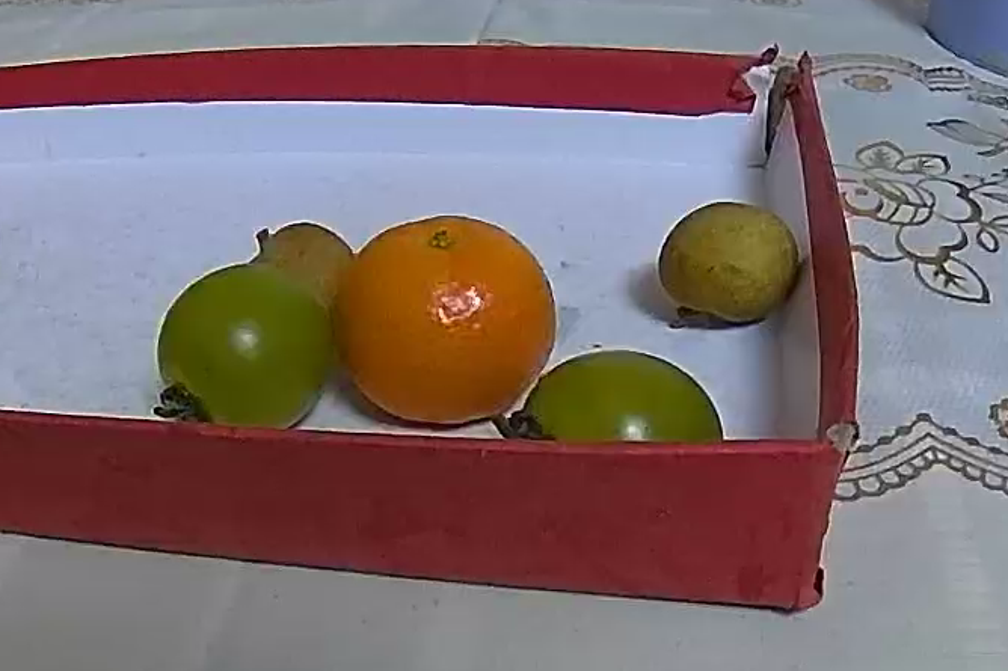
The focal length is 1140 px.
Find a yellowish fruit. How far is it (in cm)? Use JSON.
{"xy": [731, 263], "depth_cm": 23.7}
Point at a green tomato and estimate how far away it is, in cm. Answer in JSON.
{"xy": [243, 344], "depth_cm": 20.5}
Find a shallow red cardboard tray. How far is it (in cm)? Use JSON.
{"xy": [663, 520], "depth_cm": 17.3}
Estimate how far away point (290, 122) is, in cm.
33.2
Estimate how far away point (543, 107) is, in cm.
32.2
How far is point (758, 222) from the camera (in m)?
0.240
